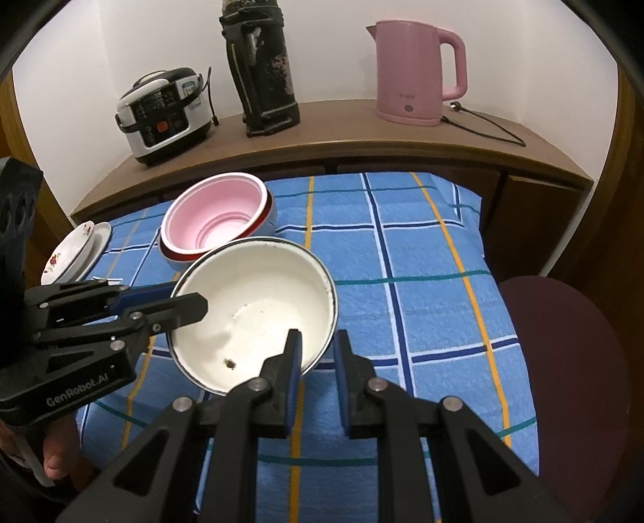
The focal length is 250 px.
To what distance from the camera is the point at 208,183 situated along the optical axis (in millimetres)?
257

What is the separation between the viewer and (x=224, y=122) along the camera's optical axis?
22.98 inches

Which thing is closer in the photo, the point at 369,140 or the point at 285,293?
the point at 285,293

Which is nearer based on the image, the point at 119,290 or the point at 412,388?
the point at 119,290

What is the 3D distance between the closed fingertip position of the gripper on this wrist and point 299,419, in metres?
0.073

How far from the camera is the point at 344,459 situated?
131mm

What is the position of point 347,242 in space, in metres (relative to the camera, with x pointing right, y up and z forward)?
(0.036, 0.035, 0.265)

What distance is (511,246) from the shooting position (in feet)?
1.528

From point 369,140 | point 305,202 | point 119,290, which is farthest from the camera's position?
point 369,140

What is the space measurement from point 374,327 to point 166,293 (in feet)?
0.531

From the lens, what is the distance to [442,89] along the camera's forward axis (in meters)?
0.345

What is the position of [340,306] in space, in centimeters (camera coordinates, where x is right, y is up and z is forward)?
(2.3, -2.8, 21.5)

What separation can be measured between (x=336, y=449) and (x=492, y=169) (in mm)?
503

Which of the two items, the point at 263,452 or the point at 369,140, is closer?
the point at 263,452

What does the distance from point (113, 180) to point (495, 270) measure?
1.078m

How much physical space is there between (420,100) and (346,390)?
0.501 meters

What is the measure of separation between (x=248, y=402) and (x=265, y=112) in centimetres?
46.7

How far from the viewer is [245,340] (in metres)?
0.173

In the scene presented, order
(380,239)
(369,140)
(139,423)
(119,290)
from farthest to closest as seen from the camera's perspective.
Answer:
(369,140), (380,239), (139,423), (119,290)

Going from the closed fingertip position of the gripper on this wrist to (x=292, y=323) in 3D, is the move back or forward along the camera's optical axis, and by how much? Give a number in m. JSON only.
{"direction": "forward", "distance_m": 0.045}

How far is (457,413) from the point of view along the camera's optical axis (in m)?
0.061

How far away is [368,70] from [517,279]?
667mm

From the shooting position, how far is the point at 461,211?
1.046 feet

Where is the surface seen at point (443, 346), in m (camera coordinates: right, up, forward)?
(0.106, -0.059, 0.177)

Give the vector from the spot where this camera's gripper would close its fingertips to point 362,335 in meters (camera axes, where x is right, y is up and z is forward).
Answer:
(0.038, -0.013, 0.066)

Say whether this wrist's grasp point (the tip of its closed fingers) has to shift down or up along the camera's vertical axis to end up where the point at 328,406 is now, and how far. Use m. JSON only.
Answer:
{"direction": "down", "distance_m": 0.058}

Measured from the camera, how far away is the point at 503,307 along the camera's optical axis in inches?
7.39
